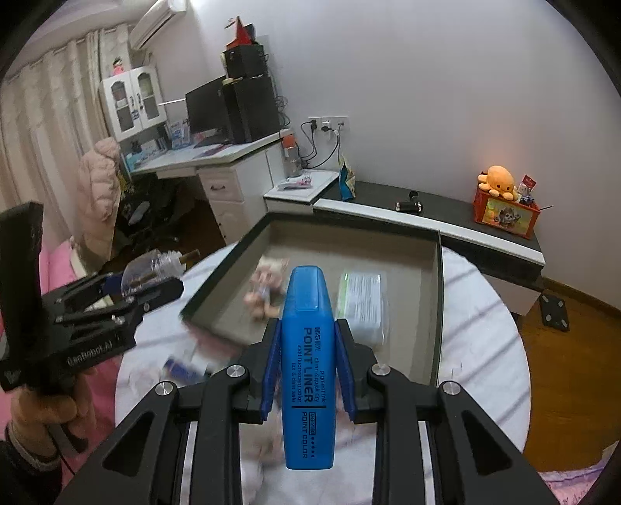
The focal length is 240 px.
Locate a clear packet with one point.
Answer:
[363, 299]

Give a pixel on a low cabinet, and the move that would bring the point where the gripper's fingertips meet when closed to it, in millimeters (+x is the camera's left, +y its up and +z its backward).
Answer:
(435, 218), offset (-578, 253, -816)

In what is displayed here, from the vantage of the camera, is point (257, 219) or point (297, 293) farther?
point (257, 219)

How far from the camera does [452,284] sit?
0.952ft

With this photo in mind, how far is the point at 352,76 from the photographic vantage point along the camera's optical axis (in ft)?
3.027

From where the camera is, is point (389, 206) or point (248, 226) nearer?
point (389, 206)

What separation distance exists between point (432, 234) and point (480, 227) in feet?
2.726

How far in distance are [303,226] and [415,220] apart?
2.454ft

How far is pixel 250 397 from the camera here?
0.066m

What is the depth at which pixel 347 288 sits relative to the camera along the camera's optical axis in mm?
274

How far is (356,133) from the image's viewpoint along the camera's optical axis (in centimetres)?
113.6

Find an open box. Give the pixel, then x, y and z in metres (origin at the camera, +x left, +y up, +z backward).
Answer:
(437, 295), at (-0.146, -0.032, -0.235)

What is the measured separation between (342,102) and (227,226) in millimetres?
971

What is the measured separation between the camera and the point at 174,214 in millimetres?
2129

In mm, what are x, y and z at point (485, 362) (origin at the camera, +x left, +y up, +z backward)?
(-205, -108, -199)

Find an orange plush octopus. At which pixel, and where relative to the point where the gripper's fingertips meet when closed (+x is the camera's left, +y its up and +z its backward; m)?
[499,179], offset (-0.821, 0.407, -0.589)

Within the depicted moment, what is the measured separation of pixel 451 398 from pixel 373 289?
21.4cm

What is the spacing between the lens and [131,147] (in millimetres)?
1638

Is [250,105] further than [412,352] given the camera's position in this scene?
Yes

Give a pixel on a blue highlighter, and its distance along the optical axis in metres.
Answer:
[307,365], 0.093 metres

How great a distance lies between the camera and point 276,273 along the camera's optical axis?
30.4cm

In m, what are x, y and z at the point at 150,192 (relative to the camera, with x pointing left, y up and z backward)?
(1.277, 0.608, -1.598)

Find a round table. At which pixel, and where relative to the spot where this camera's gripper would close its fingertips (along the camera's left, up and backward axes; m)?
[489,334], offset (-0.225, -0.047, -0.093)
